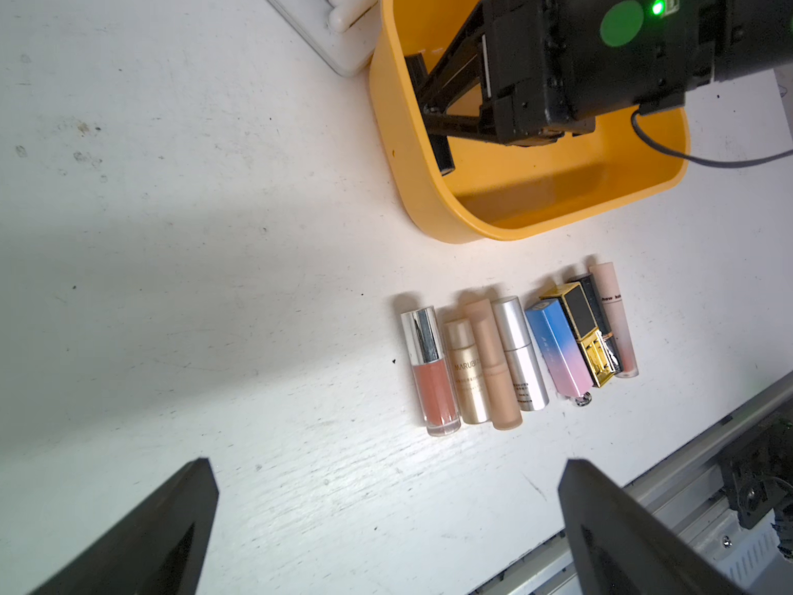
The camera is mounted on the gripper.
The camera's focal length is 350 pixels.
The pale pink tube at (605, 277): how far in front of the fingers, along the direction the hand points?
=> 199 mm.
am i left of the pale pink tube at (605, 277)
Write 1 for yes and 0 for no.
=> 1
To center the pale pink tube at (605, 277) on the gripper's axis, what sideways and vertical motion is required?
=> Right by 175 mm, then down by 40 mm.
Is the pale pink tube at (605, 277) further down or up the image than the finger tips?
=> Up.
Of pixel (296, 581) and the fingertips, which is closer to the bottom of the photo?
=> Pixel (296, 581).
